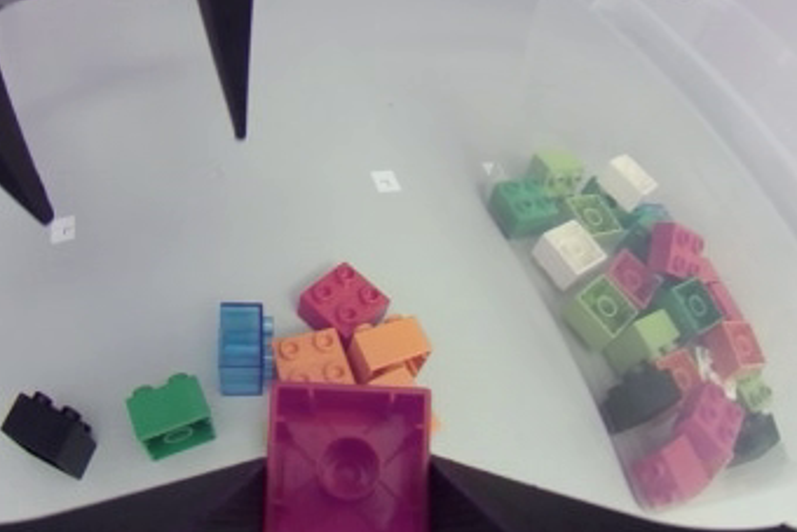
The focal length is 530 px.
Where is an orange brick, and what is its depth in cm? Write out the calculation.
Location: (310, 357)
Endpoints: (277, 367), (342, 355)
Size in the image = √((342 - 277)² + (367 - 355)²) = 66 px
Actual size ≈ 2.9 cm
Depth = focal length × actual size / size in the image = 530 × 2.9 / 66 = 23.3 cm
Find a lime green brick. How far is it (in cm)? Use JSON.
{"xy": [596, 310], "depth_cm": 25.1}
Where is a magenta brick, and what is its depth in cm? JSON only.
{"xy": [345, 453], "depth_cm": 9.8}
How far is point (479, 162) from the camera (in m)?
0.354
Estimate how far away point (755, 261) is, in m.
0.146
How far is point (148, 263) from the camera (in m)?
0.270
